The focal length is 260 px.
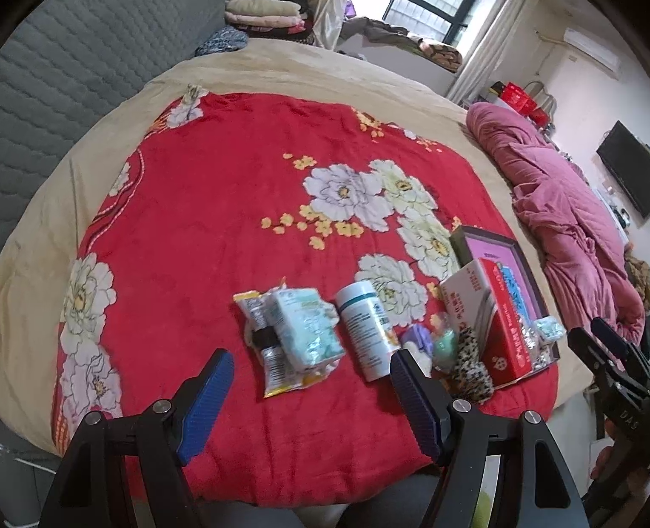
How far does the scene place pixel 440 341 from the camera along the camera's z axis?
11.56 inches

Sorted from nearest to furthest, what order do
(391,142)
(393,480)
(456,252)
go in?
(393,480), (456,252), (391,142)

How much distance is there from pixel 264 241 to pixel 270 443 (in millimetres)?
237

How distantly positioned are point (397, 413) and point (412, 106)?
1.158 metres

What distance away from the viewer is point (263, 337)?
0.767ft

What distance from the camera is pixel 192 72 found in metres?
0.611

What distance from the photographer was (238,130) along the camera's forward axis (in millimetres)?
458

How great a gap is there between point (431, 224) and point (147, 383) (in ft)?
1.666

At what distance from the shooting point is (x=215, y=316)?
0.255m

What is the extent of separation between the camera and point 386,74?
124.7 centimetres

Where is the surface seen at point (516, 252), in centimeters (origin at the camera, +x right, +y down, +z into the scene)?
(46.5, -3.6, 51.4)

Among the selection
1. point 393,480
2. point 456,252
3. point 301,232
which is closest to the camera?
point 393,480

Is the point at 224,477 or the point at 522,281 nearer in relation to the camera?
the point at 224,477

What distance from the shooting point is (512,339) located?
264 mm

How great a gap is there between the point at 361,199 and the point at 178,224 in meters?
0.299

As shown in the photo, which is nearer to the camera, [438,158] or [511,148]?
[438,158]

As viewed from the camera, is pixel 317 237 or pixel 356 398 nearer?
pixel 356 398

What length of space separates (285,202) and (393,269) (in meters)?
0.188

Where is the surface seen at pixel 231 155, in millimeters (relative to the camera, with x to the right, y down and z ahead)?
(-162, -194, 413)

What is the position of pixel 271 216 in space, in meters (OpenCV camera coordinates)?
(-0.075, -0.067, 0.360)

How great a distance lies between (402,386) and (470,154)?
1.046 metres

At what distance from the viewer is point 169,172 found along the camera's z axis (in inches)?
13.93

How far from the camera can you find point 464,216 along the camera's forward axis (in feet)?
1.776
